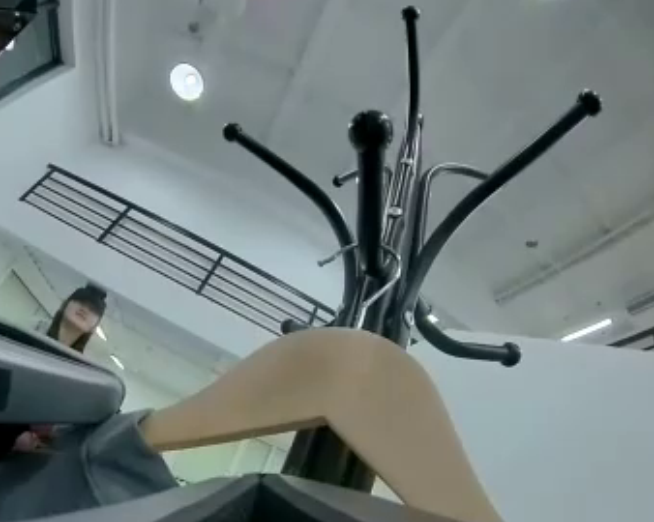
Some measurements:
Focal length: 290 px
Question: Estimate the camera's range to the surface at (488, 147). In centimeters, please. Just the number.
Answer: 425.6

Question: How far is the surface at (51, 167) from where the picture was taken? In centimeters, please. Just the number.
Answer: 364.6

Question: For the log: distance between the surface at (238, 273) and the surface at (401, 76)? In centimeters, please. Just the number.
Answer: 362.5

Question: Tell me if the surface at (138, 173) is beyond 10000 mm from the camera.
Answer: no

